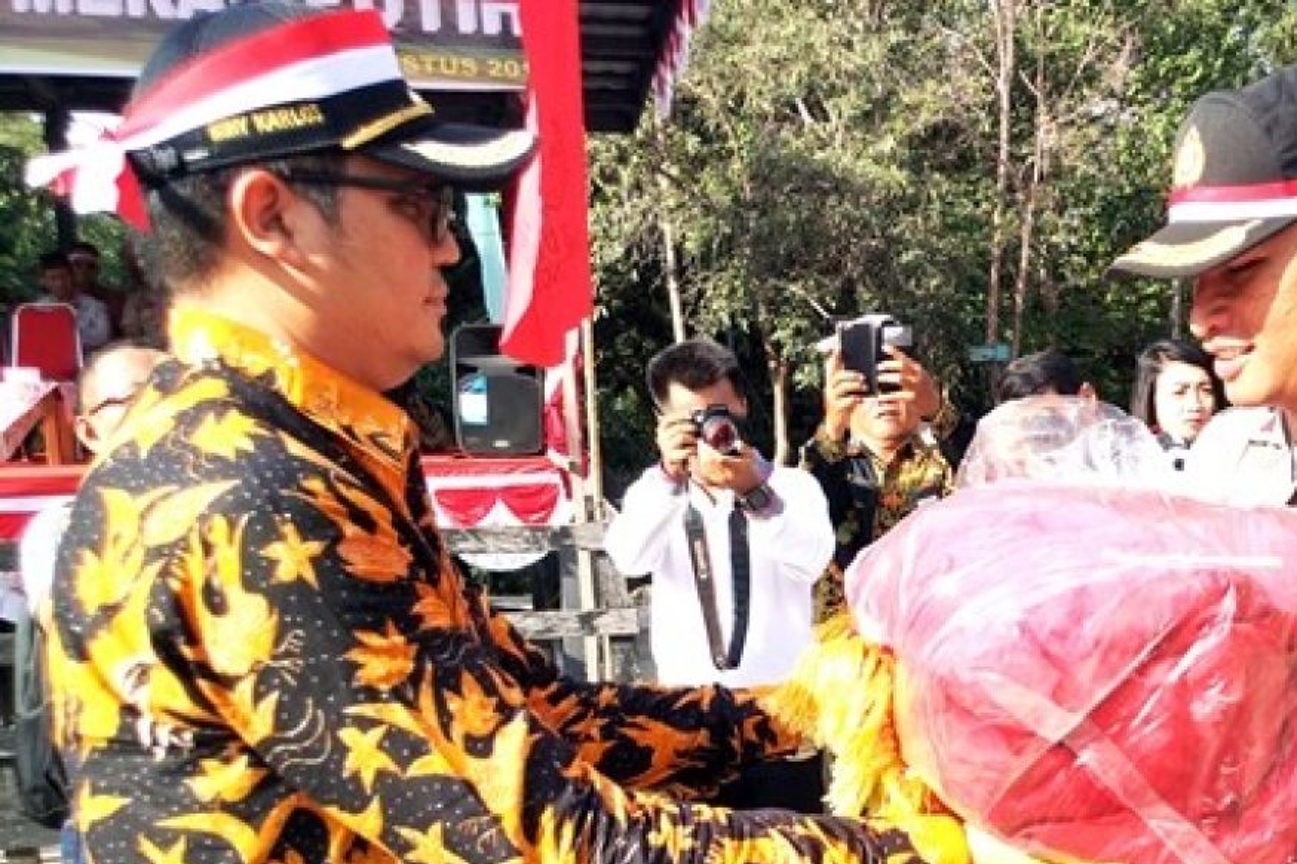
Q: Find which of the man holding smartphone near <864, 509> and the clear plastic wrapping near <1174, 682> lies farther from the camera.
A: The man holding smartphone.
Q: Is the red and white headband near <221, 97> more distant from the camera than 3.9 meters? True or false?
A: False.
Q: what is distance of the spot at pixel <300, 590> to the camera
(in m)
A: About 1.77 meters.
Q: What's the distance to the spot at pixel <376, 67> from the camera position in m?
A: About 1.92 meters.
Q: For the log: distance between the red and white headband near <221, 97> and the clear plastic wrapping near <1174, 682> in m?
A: About 0.92 meters.
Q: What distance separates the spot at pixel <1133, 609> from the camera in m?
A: About 1.78 meters.
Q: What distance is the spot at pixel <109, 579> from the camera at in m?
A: About 1.82 meters.
